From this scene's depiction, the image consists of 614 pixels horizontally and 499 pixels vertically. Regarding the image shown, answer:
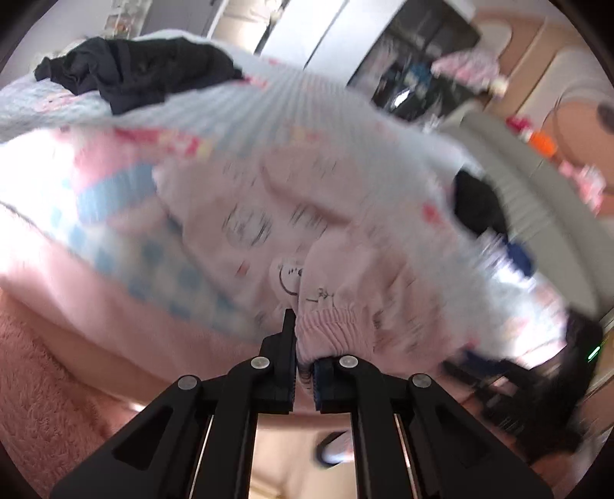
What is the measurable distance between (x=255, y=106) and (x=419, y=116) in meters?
2.128

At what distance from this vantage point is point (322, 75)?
1.559 m

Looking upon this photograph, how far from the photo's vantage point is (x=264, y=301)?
0.168 m

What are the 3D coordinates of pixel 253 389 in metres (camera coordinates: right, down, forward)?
(-0.015, 0.043, 0.066)

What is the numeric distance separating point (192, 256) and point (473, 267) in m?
0.550

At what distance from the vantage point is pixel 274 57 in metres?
1.430

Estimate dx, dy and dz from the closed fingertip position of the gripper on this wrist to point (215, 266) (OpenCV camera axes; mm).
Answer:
(-62, -26, 32)

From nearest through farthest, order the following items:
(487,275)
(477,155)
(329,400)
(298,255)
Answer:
(329,400) < (298,255) < (487,275) < (477,155)

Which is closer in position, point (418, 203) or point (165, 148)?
point (165, 148)

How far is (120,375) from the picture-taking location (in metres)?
0.102

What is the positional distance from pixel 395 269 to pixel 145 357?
25.2cm

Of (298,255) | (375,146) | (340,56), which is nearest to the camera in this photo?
(298,255)

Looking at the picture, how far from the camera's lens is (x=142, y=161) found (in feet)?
0.474

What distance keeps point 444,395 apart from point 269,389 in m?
0.058

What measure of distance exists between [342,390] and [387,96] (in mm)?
2336

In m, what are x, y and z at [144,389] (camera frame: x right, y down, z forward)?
(-0.101, 0.087, 0.109)

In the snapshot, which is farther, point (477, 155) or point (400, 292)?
point (477, 155)

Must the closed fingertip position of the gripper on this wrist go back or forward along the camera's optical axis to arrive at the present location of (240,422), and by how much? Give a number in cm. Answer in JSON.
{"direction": "back", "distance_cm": 8.1}

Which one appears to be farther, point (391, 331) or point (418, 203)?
point (418, 203)

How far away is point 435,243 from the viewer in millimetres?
396

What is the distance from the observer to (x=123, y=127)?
203 mm

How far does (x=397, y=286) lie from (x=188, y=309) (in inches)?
8.04

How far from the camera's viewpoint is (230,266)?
0.555 feet

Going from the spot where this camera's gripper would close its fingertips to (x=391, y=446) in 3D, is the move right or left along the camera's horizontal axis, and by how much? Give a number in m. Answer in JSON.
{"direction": "right", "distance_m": 0.022}

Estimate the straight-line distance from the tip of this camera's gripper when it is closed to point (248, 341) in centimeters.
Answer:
4.6

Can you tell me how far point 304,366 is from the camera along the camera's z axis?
9.0 centimetres

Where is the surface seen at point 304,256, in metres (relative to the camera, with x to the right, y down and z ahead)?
(0.003, 0.001, 0.200)
